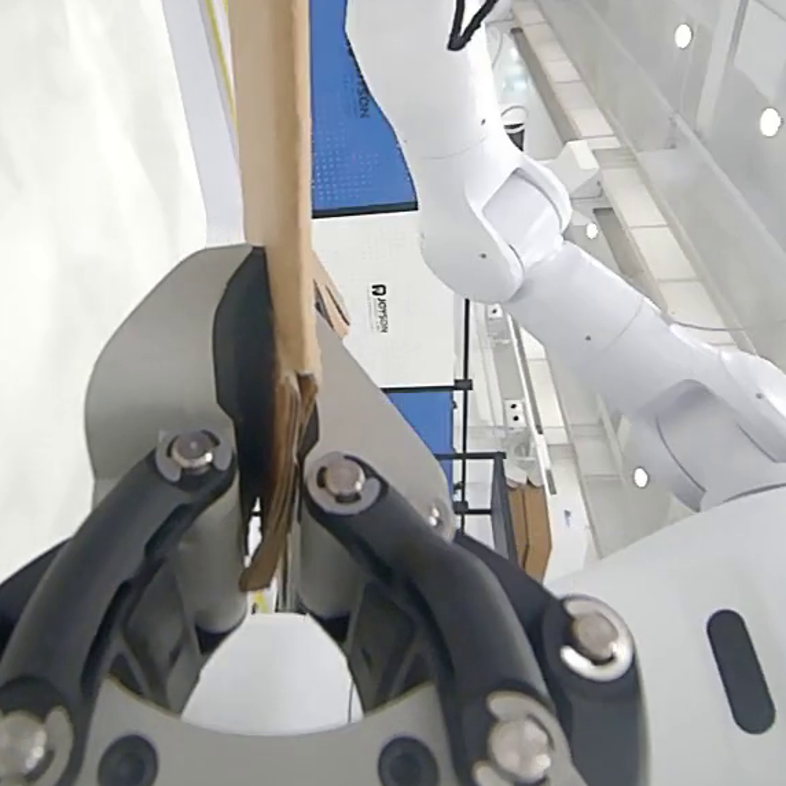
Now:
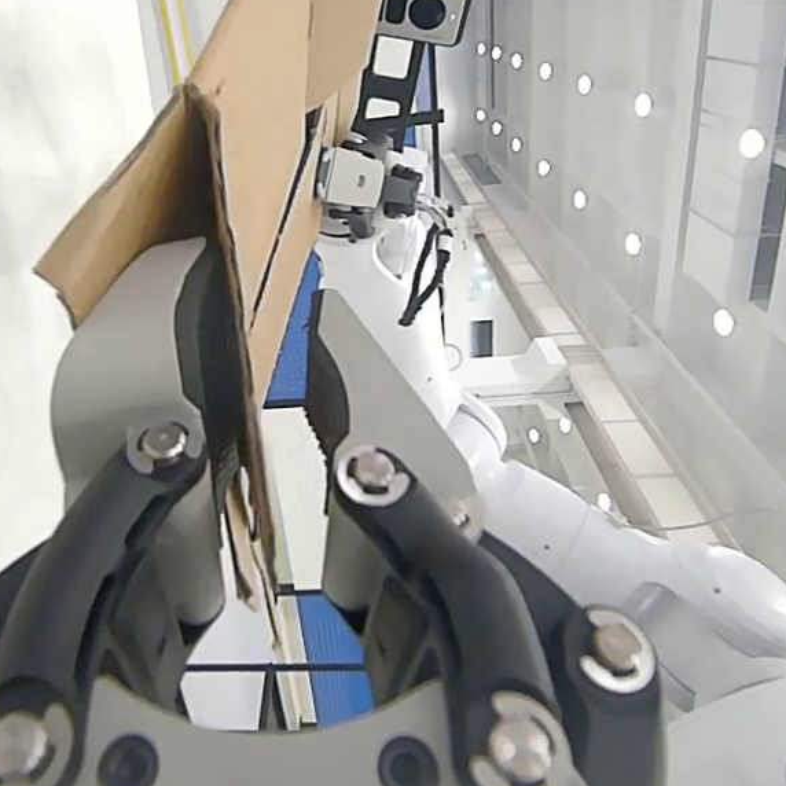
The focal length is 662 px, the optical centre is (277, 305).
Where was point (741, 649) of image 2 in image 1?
[766, 452]
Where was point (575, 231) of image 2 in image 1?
[620, 22]
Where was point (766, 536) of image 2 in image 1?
[781, 340]
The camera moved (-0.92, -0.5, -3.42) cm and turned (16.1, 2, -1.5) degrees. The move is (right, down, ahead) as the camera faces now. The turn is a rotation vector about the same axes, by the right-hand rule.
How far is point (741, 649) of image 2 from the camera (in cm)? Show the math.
In image 1: (766, 452)
Lens distortion: too large to triangulate
Depth ≈ 52.3 cm
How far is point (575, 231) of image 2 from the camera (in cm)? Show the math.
In image 1: (620, 22)
Lens distortion: too large to triangulate
Depth ≈ 672.3 cm
